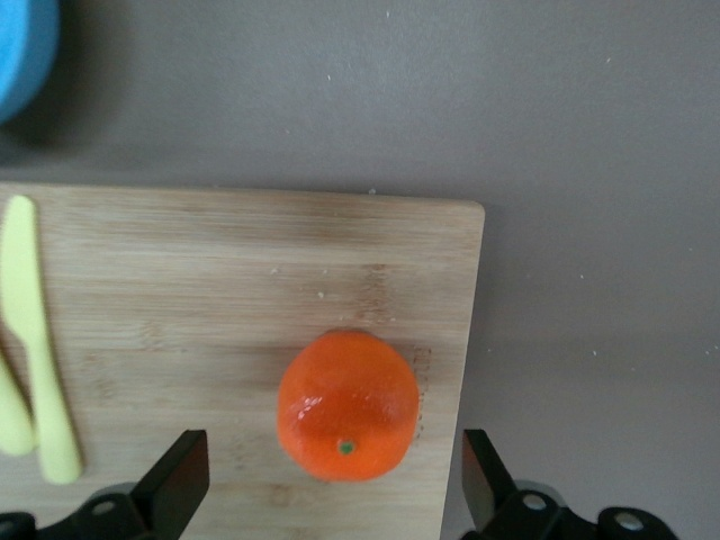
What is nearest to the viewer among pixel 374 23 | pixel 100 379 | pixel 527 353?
pixel 374 23

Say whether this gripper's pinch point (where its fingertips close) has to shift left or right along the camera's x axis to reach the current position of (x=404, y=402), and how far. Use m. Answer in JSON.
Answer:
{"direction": "right", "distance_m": 0.030}

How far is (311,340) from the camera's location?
24.7cm

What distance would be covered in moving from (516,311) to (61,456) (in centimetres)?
28.6

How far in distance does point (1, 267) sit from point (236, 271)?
118 mm

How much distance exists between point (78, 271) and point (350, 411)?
0.524 feet

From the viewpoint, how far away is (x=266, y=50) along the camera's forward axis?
0.704 ft

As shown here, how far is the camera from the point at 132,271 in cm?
22.9

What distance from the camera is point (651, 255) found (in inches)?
10.18

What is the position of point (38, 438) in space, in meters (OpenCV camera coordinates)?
(-0.189, 0.095, 0.252)

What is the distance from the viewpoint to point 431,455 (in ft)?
0.907

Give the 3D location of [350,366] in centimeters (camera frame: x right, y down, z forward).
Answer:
(-0.6, 4.3, 20.7)

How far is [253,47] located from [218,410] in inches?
7.87

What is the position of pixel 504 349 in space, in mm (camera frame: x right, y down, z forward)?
(88, 46, 271)

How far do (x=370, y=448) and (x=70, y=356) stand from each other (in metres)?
0.175

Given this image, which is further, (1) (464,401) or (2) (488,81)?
(1) (464,401)

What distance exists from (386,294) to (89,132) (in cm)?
17.5

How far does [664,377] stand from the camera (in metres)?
0.284

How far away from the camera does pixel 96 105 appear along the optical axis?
217 mm

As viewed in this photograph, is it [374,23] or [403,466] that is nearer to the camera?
[374,23]

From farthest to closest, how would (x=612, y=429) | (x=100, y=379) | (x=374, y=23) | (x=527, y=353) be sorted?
1. (x=612, y=429)
2. (x=527, y=353)
3. (x=100, y=379)
4. (x=374, y=23)

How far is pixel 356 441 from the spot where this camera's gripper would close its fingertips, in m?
0.041

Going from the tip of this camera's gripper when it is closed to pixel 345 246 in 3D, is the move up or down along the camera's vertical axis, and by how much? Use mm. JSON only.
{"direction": "up", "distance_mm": 77}

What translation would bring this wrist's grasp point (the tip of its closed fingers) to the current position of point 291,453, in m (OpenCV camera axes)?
(-0.025, 0.025, 0.049)

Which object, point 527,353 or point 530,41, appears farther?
point 527,353

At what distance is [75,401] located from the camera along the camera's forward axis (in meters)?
0.250

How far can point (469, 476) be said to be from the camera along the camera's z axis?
0.138 m
